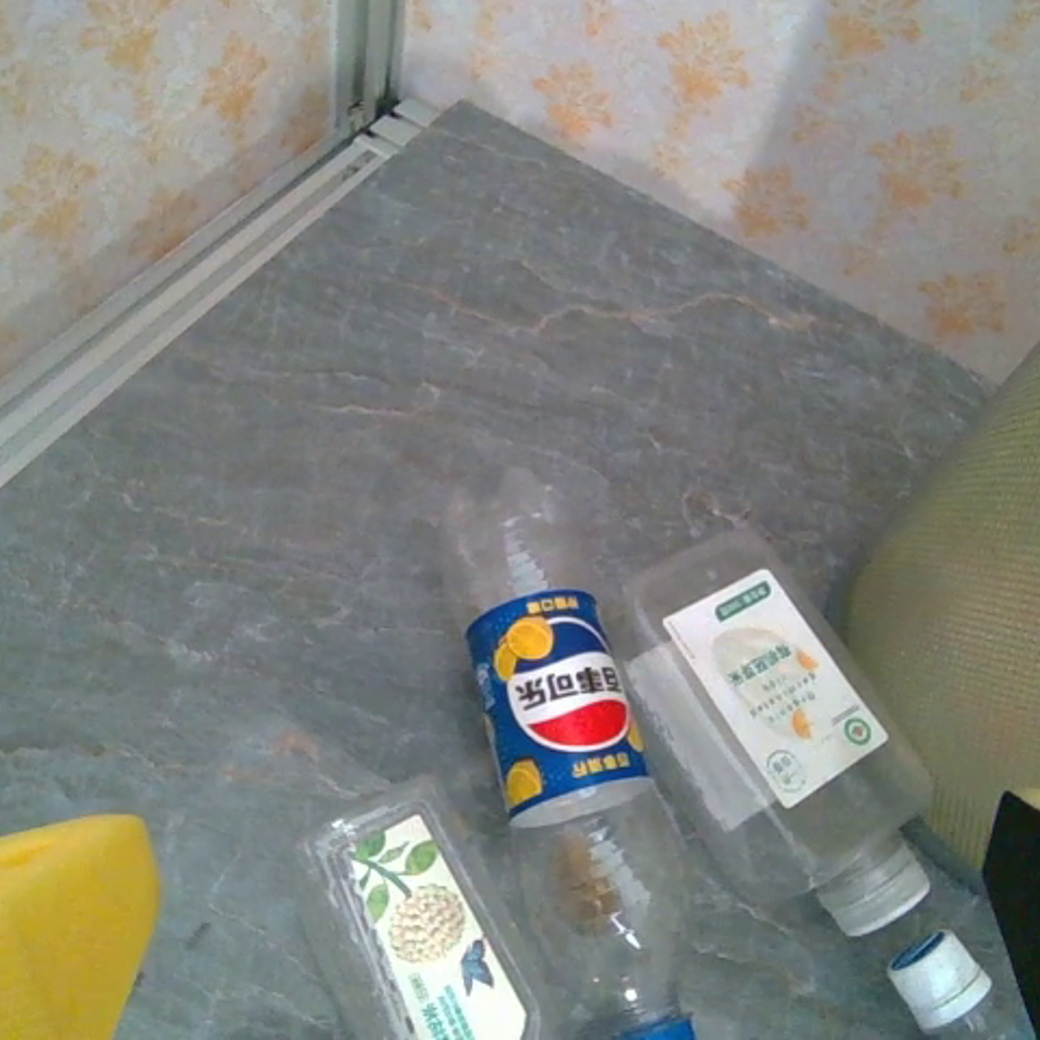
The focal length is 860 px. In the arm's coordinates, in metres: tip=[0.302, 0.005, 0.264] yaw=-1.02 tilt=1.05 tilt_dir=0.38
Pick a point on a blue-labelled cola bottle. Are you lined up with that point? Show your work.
Blue-labelled cola bottle: pixel (557, 716)
Going straight down, the gripper lands at: (392, 986)
Offset right in the picture ≈ 0.051 m
Offset up in the picture ≈ 0.088 m
Picture right, in the arm's axes = (cos(yaw), sin(yaw)) = (cos(-1.02), sin(-1.02)) = (0.523, -0.852)
Picture up, in the arm's axes = (-sin(yaw), cos(yaw)) = (0.852, 0.523)
Move = offset right * picture right + offset up * picture up = 0.051 * (0.523, -0.852) + 0.088 * (0.852, 0.523) = (0.102, 0.003) m
Goal = tip + move = (0.302, 0.005) + (0.102, 0.003) = (0.404, 0.008) m
Length of the move = sqrt(0.102^2 + 0.003^2) = 0.102 m
Lined up (within 0.02 m)? 0.102 >= 0.02, so no
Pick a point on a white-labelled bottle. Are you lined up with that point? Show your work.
White-labelled bottle: pixel (772, 694)
Going straight down, the gripper lands at: (392, 986)
Offset right in the picture ≈ 0.142 m
Offset up in the picture ≈ 0.107 m
Picture right, in the arm's axes = (cos(yaw), sin(yaw)) = (cos(-1.02), sin(-1.02)) = (0.523, -0.852)
Picture up, in the arm's axes = (-sin(yaw), cos(yaw)) = (0.852, 0.523)
Move = offset right * picture right + offset up * picture up = 0.142 * (0.523, -0.852) + 0.107 * (0.852, 0.523) = (0.165, -0.065) m
Goal = tip + move = (0.302, 0.005) + (0.165, -0.065) = (0.467, -0.060) m
Length of the move = sqrt(0.165^2 + (-0.065)^2) = 0.177 m
Lined up (within 0.02 m)? 0.177 >= 0.02, so no
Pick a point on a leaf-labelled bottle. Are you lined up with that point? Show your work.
Leaf-labelled bottle: pixel (417, 924)
Going straight down, the gripper lands at: (392, 986)
Offset right in the picture ≈ 0.006 m
Offset up in the picture ≈ 0.017 m
Picture right, in the arm's axes = (cos(yaw), sin(yaw)) = (cos(-1.02), sin(-1.02)) = (0.523, -0.852)
Picture up, in the arm's axes = (-sin(yaw), cos(yaw)) = (0.852, 0.523)
Move = offset right * picture right + offset up * picture up = 0.006 * (0.523, -0.852) + 0.017 * (0.852, 0.523) = (0.018, 0.004) m
Goal = tip + move = (0.302, 0.005) + (0.018, 0.004) = (0.320, 0.009) m
Length of the move = sqrt(0.018^2 + 0.004^2) = 0.018 m
Lined up (within 0.02 m)? 0.018 < 0.02, so yes
